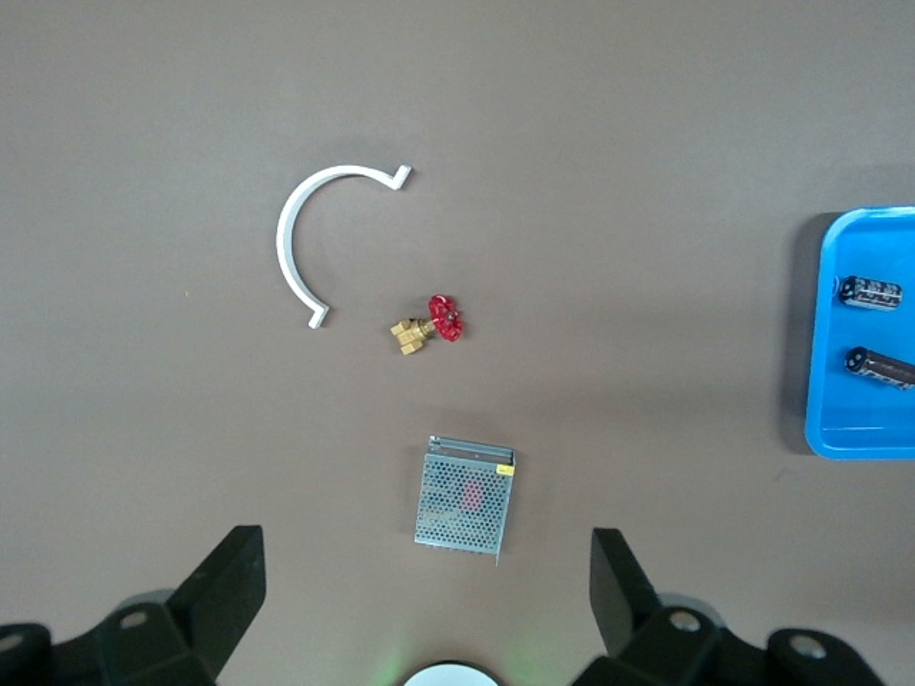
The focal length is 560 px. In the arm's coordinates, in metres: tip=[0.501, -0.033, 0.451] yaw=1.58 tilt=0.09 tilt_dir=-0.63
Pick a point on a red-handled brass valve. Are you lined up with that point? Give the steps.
Red-handled brass valve: at (411, 332)
Where the gripper would land: (474, 339)
Gap right in the image ≈ -0.067 m
Gap up in the image ≈ 0.012 m
Image right, in the arm's axes = (cos(yaw), sin(yaw)) = (cos(1.58), sin(1.58)) = (-0.009, 1.000)
Image up, in the arm's axes = (-sin(yaw), cos(yaw)) = (-1.000, -0.009)
Move = gap right × image right + gap up × image up = -0.067 × (-0.009, 1.000) + 0.012 × (-1.000, -0.009) = (-0.011, -0.067) m
Target = tip + move = (0.501, -0.033) + (-0.011, -0.067) = (0.490, -0.100) m
Distance to move = √((-0.011)² + (-0.067)²) = 0.068 m
Lined up (within 0.02 m)? 0.068 ≥ 0.02, so no
